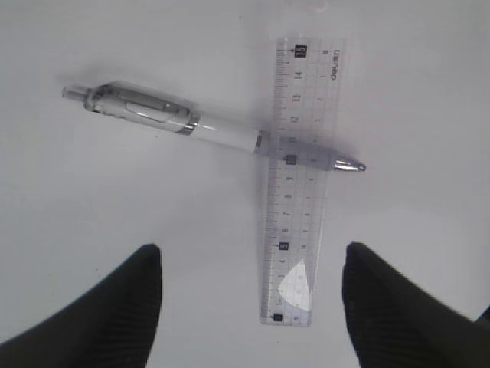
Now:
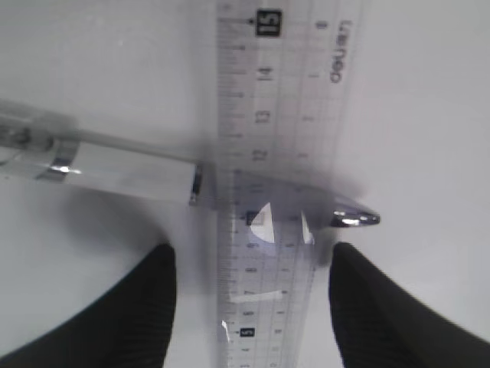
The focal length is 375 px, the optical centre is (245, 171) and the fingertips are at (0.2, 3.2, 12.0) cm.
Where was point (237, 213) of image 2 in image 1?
[281, 156]
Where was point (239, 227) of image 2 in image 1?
[281, 165]
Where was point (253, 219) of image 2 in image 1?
[290, 160]
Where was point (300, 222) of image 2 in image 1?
[316, 165]
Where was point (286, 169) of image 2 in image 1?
[308, 128]
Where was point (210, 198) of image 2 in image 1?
[266, 148]
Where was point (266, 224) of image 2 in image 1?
[297, 164]
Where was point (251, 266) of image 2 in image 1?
[288, 194]
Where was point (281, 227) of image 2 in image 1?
[305, 167]
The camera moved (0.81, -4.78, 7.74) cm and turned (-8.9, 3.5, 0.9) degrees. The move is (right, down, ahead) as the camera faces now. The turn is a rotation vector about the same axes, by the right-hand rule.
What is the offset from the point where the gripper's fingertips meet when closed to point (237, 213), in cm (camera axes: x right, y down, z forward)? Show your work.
Same point in image 1: (281, 156)
Lens distortion: small
Corrected for the turn = (281, 156) rotated by (8.9, -3.5, -0.9) degrees = (258, 97)
Shift in y = 97 - 213 = -116 px
Pixels from centre = 97 - 171 = -74 px
Depth = (focal length · move down - pixels from centre · move ahead) / shift = (375 · (-4.78) - (-74) · 7.74) / (-116) = (-1792.5 - (-572.76)) / (-116) = -1219.74 / (-116) = 10.5 cm
Right of the camera = (x - centre x) · depth / focal length = (237 - 245) · 10.5 / 375 = -0.2 cm
Down from the camera = (y - centre y) · depth / focal length = (213 - 171) · 10.5 / 375 = 1.2 cm
From the fingertips = (right, down, depth) - fingertips = (-0.2, 1.2, 10.5) - (0.2, 3.2, 12.0) = (-0.4, -2.0, -1.5) cm
Between the fingers? no
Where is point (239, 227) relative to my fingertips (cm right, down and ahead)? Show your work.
Same point in image 1: (281, 165)
Lens distortion: small
Corrected for the turn = (281, 165) rotated by (8.9, -3.5, -0.9) degrees = (258, 106)
Shift in y = 106 - 227 = -121 px
Pixels from centre = 106 - 171 = -65 px
Depth = (focal length · move down - pixels from centre · move ahead) / shift = (375 · (-4.78) - (-65) · 7.74) / (-121) = (-1792.5 - (-503.1)) / (-121) = -1289.4 / (-121) = 10.7 cm
Right of the camera = (x - centre x) · depth / focal length = (239 - 245) · 10.7 / 375 = -0.2 cm
Down from the camera = (y - centre y) · depth / focal length = (227 - 171) · 10.7 / 375 = 1.6 cm
From the fingertips = (right, down, depth) - fingertips = (-0.2, 1.6, 10.7) - (0.2, 3.2, 12.0) = (-0.4, -1.6, -1.3) cm
Between the fingers? no
